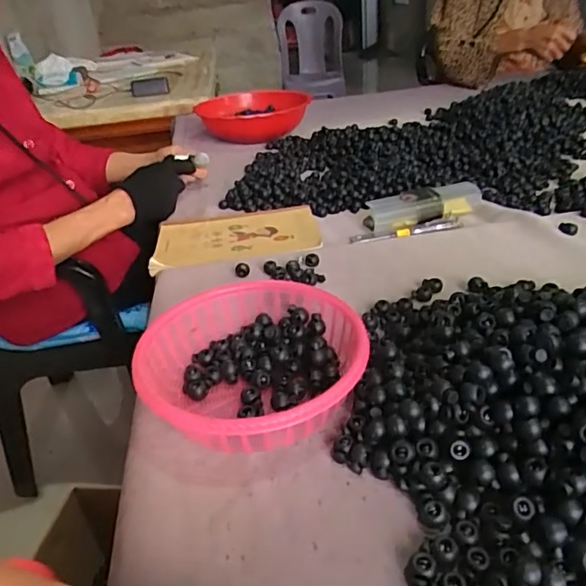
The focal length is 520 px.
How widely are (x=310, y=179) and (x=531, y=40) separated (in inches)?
32.54

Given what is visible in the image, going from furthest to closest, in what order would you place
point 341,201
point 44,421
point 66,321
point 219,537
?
point 44,421 > point 66,321 > point 341,201 > point 219,537

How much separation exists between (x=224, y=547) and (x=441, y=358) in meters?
0.19

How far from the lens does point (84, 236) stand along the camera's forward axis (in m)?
0.74

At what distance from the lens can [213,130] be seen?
42.15 inches

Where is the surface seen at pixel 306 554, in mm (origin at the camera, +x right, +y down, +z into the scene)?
(8, 150, 299)

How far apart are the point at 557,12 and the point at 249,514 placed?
1.78 metres

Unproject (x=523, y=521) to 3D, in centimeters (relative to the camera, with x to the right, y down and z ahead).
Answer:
(12.6, 12.4, 28.5)

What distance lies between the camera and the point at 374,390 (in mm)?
377

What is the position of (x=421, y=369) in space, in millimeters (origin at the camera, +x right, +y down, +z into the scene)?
(94, 56, 379)

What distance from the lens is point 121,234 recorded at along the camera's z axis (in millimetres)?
876

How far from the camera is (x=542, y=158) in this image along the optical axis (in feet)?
2.83

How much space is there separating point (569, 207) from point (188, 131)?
84.3 cm

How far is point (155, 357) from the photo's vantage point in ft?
1.37

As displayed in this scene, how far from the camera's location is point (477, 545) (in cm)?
28.5

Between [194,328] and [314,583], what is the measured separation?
0.23 metres

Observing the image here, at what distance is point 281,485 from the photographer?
34.0 cm

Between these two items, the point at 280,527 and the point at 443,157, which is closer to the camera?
the point at 280,527

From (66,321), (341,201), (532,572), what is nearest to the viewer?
(532,572)

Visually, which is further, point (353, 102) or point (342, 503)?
point (353, 102)

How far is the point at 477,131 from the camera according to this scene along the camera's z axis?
92.0 centimetres

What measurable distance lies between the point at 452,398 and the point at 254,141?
33.62 inches

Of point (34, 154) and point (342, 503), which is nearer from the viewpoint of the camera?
point (342, 503)
